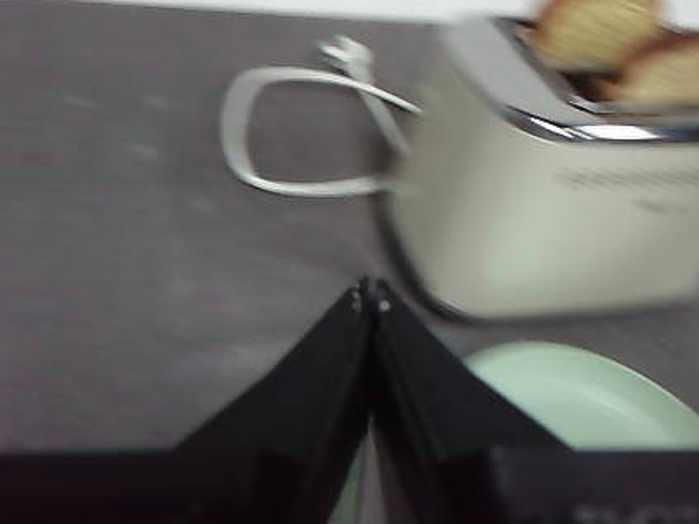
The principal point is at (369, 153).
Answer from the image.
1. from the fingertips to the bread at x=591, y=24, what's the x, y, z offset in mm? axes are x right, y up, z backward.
150, 114, -375
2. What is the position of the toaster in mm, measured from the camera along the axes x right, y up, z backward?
104, -29, -447
